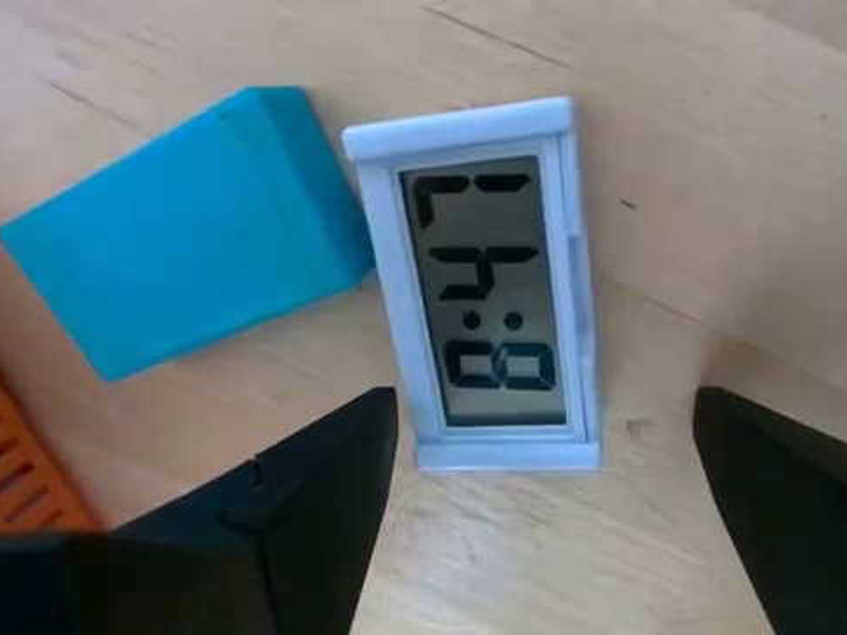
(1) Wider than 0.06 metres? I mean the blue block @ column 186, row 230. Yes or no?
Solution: no
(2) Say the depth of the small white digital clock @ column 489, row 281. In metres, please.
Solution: 0.096
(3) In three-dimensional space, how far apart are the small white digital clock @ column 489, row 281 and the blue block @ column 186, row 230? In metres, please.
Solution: 0.050
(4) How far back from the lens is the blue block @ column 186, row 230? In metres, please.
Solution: 0.093
